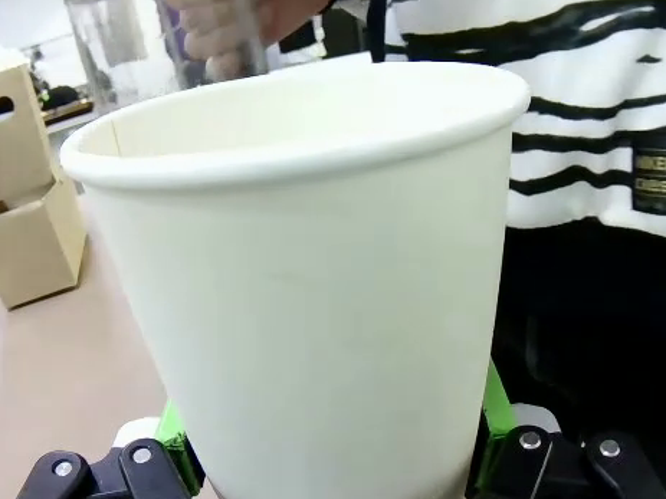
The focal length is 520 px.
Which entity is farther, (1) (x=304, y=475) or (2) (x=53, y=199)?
(2) (x=53, y=199)

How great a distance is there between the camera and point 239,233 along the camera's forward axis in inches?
2.45

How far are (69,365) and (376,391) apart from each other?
0.348 meters

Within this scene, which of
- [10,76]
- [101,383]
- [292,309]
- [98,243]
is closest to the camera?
[292,309]

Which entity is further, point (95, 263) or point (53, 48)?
point (53, 48)

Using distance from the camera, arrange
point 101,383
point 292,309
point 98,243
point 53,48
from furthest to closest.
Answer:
point 53,48, point 98,243, point 101,383, point 292,309

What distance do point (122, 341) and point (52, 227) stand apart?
15.0 cm

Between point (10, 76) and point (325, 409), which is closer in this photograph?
point (325, 409)

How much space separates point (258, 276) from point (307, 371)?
0.017m

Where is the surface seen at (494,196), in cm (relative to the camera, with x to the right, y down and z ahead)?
(2.4, -0.8, 7.4)

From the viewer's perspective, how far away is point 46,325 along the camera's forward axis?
0.411 m

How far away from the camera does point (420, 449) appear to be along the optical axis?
0.087 meters

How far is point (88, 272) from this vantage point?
1.641 ft

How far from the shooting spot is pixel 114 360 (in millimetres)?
352

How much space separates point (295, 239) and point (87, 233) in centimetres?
63.3

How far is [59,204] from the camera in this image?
0.478 metres

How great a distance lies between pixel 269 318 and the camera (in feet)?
0.226

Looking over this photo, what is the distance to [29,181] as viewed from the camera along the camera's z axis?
0.500 meters

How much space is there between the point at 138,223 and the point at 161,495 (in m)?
0.050

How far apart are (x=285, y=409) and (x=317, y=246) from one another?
0.029 m

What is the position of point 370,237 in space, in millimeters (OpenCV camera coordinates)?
(5, -1, 64)

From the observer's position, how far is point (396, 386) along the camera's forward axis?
0.078 m

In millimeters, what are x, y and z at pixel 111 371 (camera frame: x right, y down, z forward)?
(-155, 87, 341)
